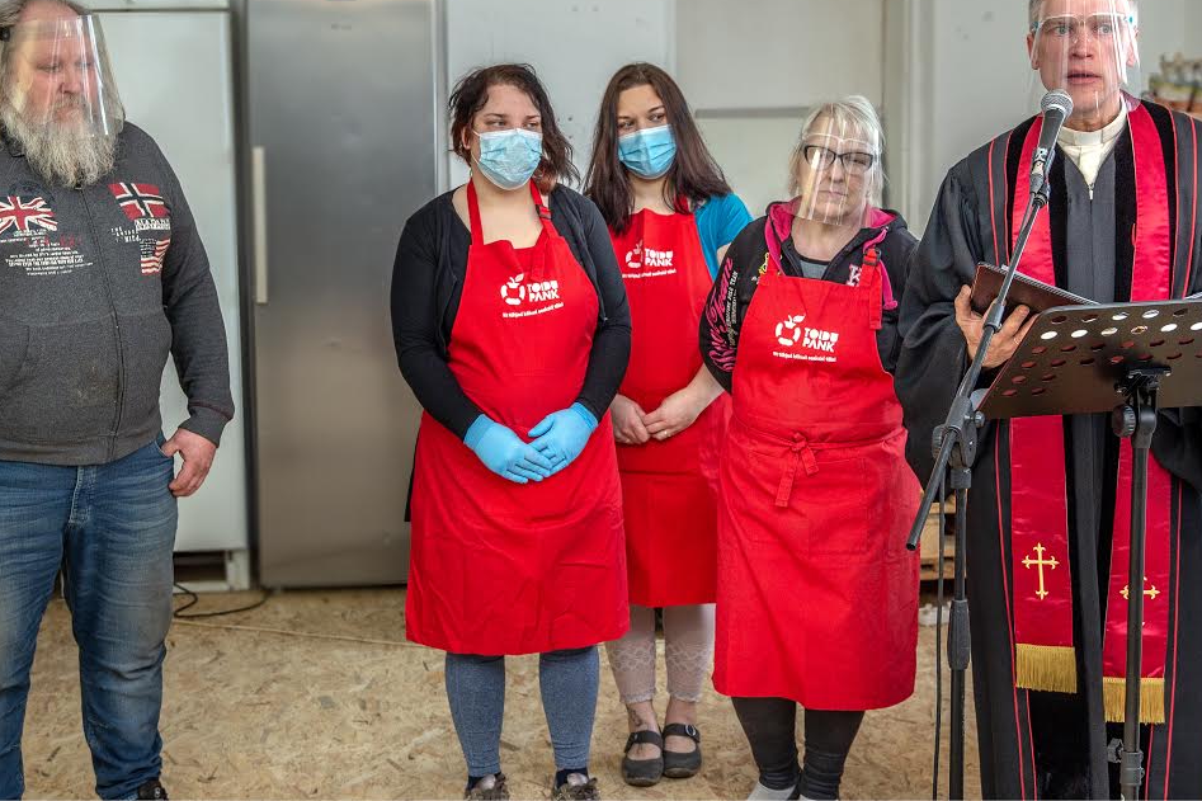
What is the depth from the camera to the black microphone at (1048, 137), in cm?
168.0
